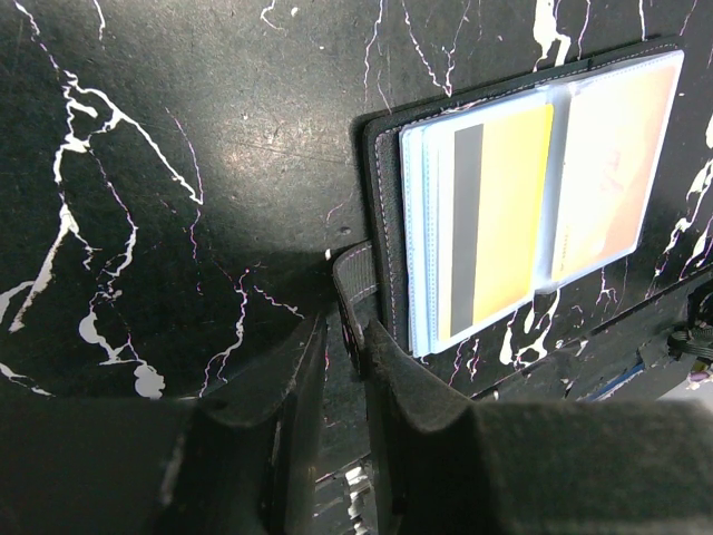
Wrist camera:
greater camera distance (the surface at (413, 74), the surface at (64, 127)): surface at (413, 74)
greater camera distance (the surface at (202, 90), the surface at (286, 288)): surface at (286, 288)
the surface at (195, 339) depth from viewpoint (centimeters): 13.9
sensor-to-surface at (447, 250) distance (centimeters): 16.0
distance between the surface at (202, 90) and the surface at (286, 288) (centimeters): 6.6
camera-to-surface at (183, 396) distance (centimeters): 14.6
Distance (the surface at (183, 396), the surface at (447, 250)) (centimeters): 10.5
